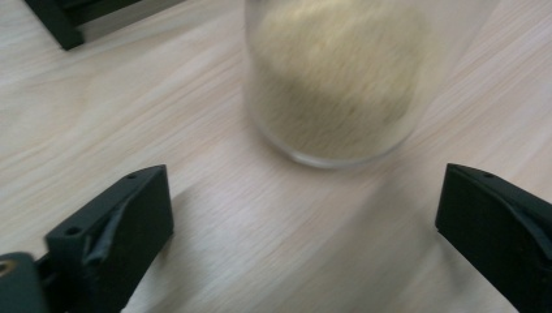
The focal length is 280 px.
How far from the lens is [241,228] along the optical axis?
11.3cm

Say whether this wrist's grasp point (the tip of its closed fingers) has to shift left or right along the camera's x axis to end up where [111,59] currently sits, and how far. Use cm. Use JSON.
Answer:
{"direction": "left", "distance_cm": 9.8}

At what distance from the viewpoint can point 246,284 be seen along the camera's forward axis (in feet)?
0.342

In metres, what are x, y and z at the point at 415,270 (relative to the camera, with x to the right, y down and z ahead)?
(0.054, 0.044, 0.109)

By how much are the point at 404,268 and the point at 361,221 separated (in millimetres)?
23

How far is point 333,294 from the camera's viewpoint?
10.4 cm

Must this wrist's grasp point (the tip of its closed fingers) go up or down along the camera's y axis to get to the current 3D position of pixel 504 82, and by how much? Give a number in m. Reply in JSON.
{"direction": "up", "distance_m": 0.048}

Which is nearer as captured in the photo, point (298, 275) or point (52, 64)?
point (298, 275)

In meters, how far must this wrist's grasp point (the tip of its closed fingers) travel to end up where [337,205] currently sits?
0.022

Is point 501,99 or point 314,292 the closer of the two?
point 314,292

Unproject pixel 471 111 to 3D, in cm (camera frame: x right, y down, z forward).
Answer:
(10.0, -2.3, 14.4)

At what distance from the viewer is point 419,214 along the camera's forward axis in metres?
0.119

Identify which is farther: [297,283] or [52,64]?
[52,64]

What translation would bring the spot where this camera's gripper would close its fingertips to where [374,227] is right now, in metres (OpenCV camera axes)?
(0.031, 0.021, 0.002)

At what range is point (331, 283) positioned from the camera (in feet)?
0.345

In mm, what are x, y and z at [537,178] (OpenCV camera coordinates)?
(119, 10, 128)

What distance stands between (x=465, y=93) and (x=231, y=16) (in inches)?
5.50

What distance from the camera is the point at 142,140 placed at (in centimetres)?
12.8

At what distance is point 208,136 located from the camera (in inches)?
5.18

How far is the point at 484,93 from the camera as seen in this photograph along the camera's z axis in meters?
0.150

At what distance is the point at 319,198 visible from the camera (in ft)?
0.394

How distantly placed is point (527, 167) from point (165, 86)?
178 mm

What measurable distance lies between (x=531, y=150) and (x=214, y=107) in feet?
0.507

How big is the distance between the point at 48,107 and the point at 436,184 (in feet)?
0.604

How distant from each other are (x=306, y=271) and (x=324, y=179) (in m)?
0.039
